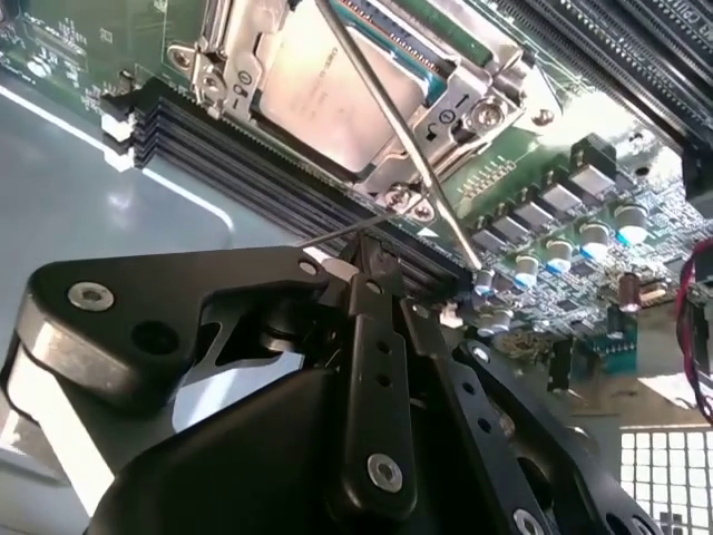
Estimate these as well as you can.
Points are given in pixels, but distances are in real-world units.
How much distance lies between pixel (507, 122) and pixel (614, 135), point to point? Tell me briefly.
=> That's roughly 27 millimeters.
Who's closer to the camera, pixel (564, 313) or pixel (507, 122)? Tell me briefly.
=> That would be pixel (507, 122).
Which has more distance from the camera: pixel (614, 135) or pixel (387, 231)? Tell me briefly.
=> It would be pixel (387, 231).
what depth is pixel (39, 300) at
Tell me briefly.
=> Estimated at 64 millimeters.
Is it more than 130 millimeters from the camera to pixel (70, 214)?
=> yep
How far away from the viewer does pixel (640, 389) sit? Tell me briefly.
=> Depth: 177 millimeters.
